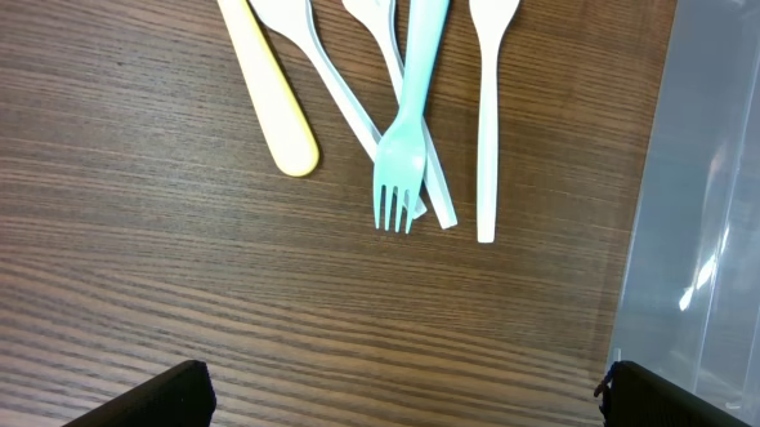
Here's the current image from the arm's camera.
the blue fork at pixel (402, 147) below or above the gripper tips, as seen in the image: above
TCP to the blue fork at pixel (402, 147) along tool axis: 13.4 centimeters
